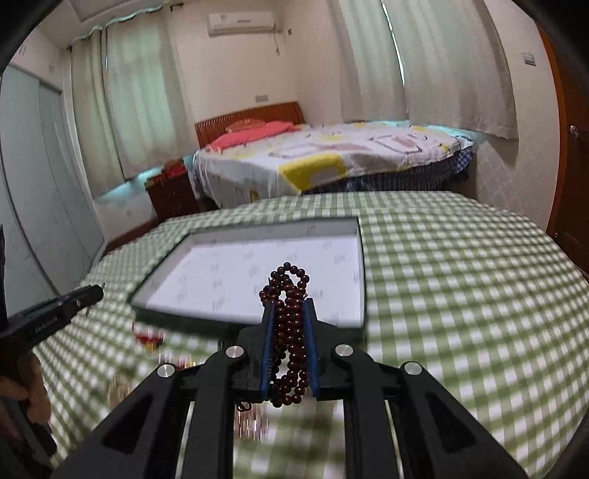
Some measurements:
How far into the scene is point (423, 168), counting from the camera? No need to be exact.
Looking through the camera, point (423, 168) is about 3 ft away.
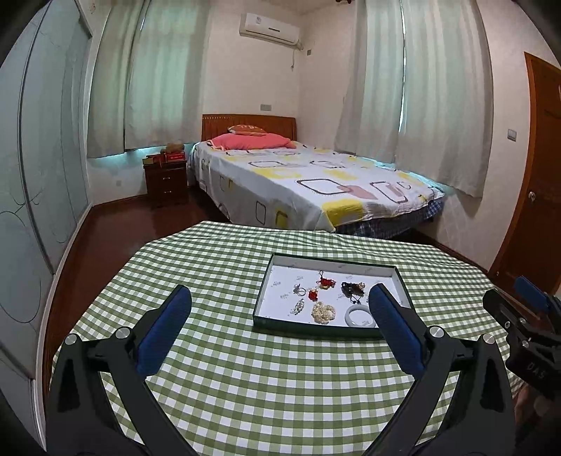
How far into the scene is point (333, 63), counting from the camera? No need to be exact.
Looking through the camera, point (333, 63) is about 7 ft away.
